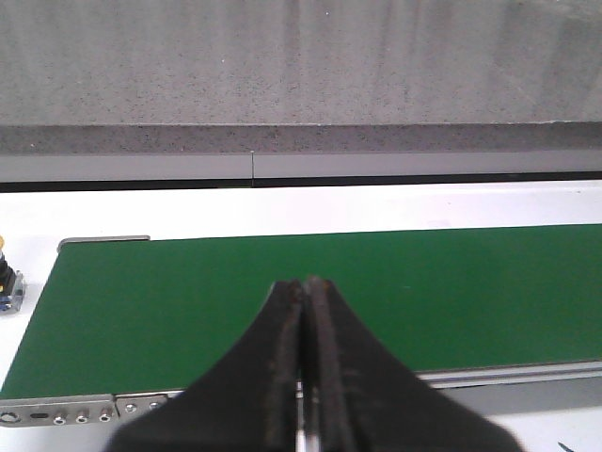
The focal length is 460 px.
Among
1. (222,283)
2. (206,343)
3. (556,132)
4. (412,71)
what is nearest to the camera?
(206,343)

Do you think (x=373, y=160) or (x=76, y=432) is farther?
(x=373, y=160)

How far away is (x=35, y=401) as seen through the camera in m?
0.301

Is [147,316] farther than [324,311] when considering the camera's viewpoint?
Yes

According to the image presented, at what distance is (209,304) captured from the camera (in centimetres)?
37.0

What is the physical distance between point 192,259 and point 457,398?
253mm

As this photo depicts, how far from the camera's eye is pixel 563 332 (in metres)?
0.360

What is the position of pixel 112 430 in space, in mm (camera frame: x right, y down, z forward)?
(-144, 171, 353)

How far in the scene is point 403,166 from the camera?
610 mm

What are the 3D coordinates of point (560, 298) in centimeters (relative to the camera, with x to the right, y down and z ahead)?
(21.5, 7.8, 38.7)

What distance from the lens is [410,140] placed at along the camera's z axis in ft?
1.876

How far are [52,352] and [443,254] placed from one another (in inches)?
12.85

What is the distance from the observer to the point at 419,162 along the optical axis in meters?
0.607

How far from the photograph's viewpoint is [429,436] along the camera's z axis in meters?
0.056

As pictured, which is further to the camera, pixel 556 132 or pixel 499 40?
pixel 499 40

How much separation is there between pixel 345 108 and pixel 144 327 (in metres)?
0.357

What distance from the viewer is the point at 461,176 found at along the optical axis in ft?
2.073

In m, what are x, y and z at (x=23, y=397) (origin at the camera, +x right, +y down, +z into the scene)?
(-0.182, 0.125, 0.303)

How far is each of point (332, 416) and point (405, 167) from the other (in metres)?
0.568

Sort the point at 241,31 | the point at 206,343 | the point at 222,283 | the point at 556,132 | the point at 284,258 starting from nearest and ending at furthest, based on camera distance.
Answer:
the point at 206,343 < the point at 222,283 < the point at 284,258 < the point at 556,132 < the point at 241,31

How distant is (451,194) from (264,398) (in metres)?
0.583

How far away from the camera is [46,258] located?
0.491 metres

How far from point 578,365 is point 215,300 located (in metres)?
0.278
